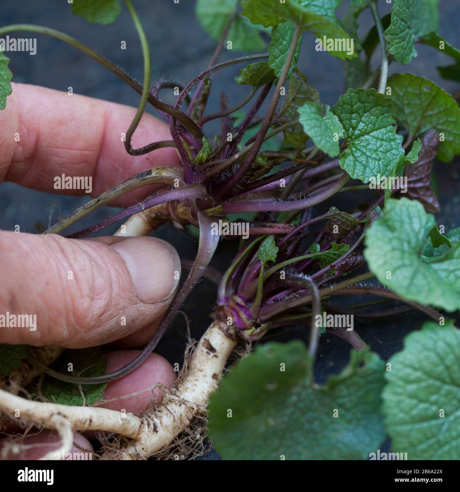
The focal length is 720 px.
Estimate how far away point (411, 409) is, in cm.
11.5
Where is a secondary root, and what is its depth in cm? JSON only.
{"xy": [181, 398], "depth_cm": 14.8}
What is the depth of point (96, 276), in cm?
12.9
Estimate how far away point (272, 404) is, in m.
0.117
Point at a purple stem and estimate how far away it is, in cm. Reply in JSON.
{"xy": [143, 205], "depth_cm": 13.7}
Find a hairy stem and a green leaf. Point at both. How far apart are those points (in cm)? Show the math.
Hairy stem: pixel (265, 123), depth ≈ 13.0 cm
Green leaf: pixel (297, 407), depth ≈ 11.7 cm
Offset in the image plane ≈ 4.9 cm
Depth offset = 13.0 - 11.7 = 1.3 cm
Straight-line distance = √(offset in the image plane² + depth offset²) = √(4.9² + 1.3²) = 5.1 cm
